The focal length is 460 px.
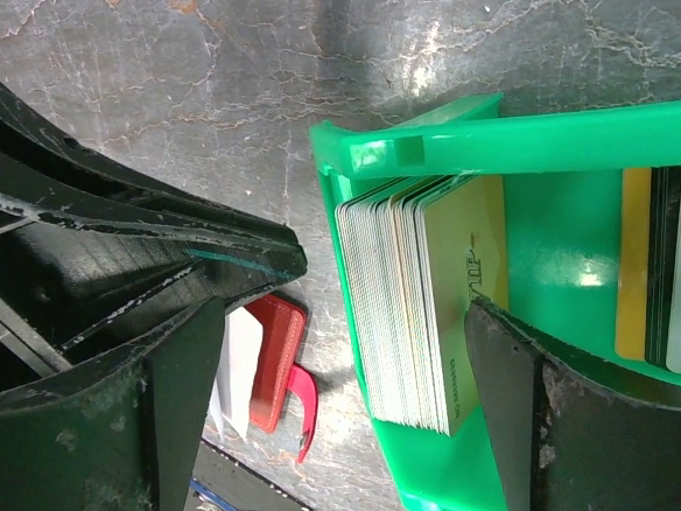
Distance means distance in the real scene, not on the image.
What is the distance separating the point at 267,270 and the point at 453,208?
66 millimetres

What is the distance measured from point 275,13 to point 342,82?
4.0cm

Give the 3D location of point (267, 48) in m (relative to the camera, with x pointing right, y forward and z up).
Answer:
(-0.031, 0.195, 0.089)

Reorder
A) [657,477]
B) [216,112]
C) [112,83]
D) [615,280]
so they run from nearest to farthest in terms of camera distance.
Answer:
1. [657,477]
2. [615,280]
3. [216,112]
4. [112,83]

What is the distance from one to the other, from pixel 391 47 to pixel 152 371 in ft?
0.456

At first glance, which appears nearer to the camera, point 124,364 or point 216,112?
point 124,364

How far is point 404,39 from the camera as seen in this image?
16.7 cm

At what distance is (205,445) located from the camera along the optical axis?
1.169ft

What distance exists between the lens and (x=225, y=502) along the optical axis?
0.378 meters

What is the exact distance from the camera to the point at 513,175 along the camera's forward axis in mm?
166

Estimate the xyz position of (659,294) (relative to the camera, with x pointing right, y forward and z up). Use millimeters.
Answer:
(113, 158, -14)

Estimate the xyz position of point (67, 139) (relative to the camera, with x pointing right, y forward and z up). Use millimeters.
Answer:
(-88, 147, 37)

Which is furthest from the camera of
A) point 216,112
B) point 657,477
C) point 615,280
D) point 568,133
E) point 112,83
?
point 112,83

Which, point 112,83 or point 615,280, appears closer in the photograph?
point 615,280

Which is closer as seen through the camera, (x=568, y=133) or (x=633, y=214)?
(x=568, y=133)

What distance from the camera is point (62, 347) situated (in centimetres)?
13.4

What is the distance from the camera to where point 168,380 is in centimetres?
10.6

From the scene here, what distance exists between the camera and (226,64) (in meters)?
0.208

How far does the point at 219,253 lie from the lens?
5.91 inches

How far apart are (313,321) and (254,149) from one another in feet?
0.309

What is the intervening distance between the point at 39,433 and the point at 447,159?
85 mm

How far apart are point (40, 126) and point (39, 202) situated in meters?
0.042

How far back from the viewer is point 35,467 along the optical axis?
0.204ft
